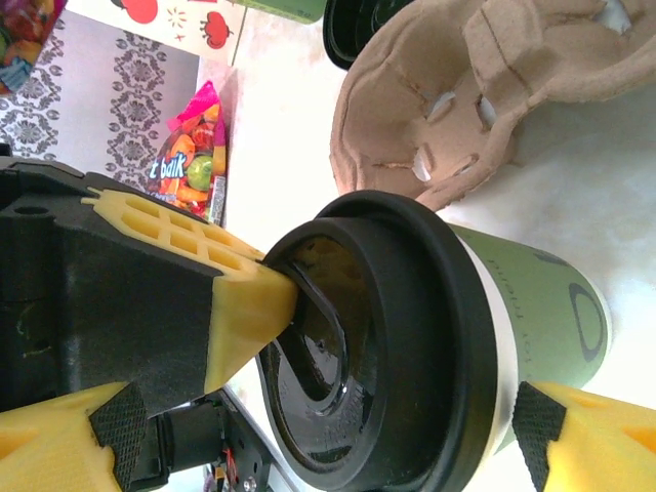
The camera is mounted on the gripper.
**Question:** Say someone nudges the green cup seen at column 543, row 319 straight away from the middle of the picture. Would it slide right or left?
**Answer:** right

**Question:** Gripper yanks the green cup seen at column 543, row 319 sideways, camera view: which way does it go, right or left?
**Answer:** left

